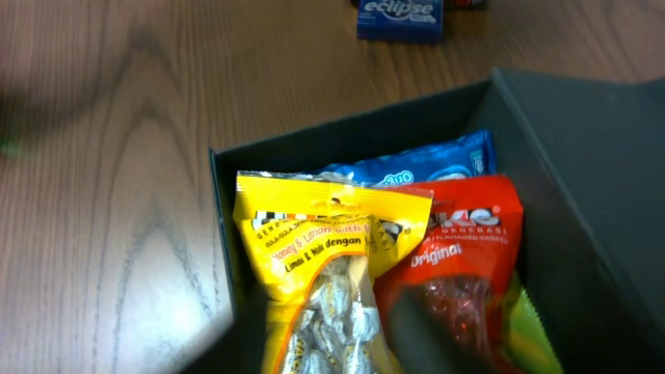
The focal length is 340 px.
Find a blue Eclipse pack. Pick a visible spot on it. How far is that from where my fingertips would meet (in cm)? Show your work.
Where the fingertips would meet: pixel (328, 309), depth ~ 9.5 cm
Blue Eclipse pack: pixel (393, 20), depth ~ 30.2 cm
Ahead = object depth - fingertip depth = 30.2 - 9.5 = 20.7 cm
Right of the fingertips ~ 5.8 cm
Down from the fingertips ~ -18.3 cm
Total distance = sqrt(ahead**2 + right**2 + down**2) = sqrt(20.7**2 + 5.8**2 + (-18.3)**2) = 28.2 cm
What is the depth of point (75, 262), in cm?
26.1
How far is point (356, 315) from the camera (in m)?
0.153
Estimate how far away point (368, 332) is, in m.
0.150
